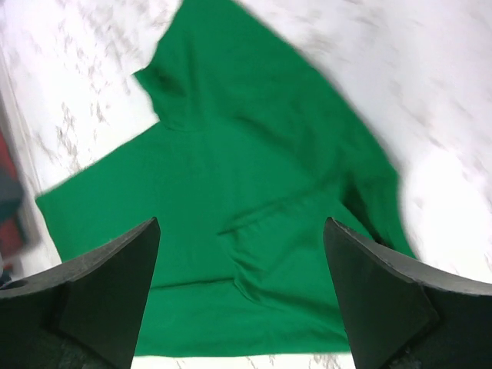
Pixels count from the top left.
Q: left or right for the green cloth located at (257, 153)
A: Should be right.
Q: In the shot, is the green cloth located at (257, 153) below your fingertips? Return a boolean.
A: False.
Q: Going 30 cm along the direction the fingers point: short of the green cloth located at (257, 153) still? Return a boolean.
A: false
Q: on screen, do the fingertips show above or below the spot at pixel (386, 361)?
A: The fingertips appear above the spot at pixel (386, 361) in the shot.
